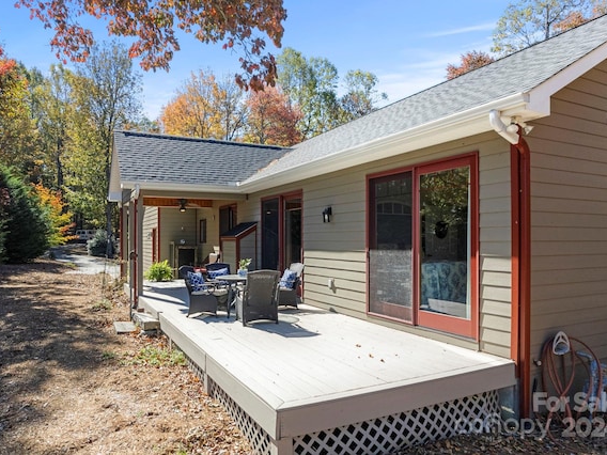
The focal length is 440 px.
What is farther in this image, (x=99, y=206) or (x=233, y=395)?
(x=99, y=206)

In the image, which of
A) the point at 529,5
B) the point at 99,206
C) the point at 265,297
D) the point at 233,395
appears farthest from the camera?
the point at 99,206

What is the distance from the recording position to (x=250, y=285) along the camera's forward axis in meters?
5.55

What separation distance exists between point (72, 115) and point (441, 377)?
24.3 meters

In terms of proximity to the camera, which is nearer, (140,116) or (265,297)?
(265,297)

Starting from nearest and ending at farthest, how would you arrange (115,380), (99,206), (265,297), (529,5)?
(115,380)
(265,297)
(529,5)
(99,206)

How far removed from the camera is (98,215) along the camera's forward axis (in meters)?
24.4

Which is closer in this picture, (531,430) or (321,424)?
(321,424)

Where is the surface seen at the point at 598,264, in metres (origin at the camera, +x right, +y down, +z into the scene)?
(2.99, 0.37, 4.50)

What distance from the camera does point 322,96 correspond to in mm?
27303

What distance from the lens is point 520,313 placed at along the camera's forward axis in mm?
3882

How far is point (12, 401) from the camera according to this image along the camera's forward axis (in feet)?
13.8

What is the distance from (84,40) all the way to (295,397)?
6.11 metres

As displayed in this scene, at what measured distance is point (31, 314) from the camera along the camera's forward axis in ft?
25.9

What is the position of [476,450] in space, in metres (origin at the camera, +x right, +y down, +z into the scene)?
(1.32, 1.70, 3.40)

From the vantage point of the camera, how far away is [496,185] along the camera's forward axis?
4146mm

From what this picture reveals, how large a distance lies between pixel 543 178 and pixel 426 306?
1775 mm

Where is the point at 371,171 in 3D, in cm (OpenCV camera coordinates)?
(89, -74, 586)

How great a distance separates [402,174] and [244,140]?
854 inches

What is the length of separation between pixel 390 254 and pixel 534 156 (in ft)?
6.62

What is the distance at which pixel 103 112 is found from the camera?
22809 millimetres

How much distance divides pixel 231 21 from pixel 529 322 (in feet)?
14.8

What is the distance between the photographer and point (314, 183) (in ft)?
23.8
